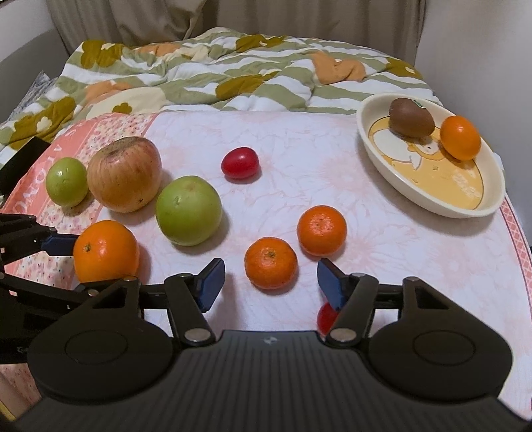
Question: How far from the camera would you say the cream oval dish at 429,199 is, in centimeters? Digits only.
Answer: 17.6

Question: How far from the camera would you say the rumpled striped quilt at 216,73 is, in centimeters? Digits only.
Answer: 73.7

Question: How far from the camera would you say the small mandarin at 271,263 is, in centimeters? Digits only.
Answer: 15.6

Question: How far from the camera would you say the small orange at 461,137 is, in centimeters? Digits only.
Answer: 22.0

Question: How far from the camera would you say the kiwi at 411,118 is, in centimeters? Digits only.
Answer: 24.3

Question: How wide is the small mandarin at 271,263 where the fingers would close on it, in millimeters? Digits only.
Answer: 35

